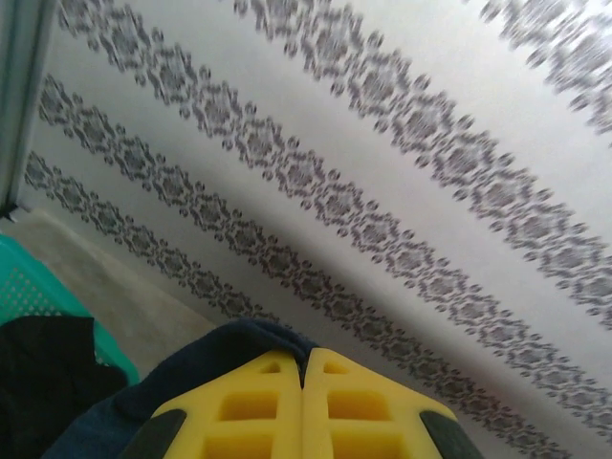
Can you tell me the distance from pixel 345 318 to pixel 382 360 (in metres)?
0.108

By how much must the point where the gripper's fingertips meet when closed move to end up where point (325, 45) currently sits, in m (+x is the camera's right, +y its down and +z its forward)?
(0.024, -0.215, 0.268)

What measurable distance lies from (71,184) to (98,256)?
4.95 inches

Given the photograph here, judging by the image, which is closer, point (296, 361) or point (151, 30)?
point (296, 361)

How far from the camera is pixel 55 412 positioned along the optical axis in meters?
0.347

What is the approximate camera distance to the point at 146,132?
46.5 centimetres

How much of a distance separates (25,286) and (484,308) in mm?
574

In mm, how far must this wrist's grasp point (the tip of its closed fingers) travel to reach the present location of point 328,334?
532

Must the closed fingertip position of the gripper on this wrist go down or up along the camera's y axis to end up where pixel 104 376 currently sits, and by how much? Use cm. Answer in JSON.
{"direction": "down", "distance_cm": 12.5}

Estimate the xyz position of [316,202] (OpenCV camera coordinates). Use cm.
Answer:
(2.0, -3.8, 46.8)

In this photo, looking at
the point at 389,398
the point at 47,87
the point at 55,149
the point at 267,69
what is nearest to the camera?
the point at 389,398

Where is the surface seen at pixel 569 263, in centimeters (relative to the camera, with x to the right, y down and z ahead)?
(31.5, 3.6, 43.5)

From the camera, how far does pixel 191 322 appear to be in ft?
2.081

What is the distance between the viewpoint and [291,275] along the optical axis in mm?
552

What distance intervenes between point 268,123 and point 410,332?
0.365 metres

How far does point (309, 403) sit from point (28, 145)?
24.05 inches

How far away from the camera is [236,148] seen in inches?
17.70

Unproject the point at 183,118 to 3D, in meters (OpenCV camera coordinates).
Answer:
(-0.137, -0.135, 0.442)

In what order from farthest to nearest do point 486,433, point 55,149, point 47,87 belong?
point 486,433, point 55,149, point 47,87

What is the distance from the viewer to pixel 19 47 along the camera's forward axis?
41.4 centimetres

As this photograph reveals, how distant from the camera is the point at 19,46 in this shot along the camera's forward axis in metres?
0.413

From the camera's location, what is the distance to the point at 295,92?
395mm

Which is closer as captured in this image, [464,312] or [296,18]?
[296,18]

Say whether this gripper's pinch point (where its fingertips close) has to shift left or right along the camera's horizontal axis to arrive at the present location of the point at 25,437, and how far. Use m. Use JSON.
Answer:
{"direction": "left", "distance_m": 0.243}

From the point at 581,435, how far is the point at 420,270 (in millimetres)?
424

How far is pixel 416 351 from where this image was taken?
58.2cm

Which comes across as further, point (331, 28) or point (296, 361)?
point (331, 28)
